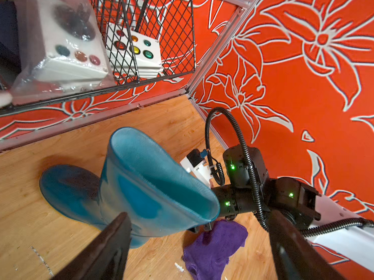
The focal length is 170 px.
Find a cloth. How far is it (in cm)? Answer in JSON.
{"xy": [215, 244], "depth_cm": 42.0}
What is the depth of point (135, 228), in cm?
21.7
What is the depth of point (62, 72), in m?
0.17
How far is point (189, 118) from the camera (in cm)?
68.7
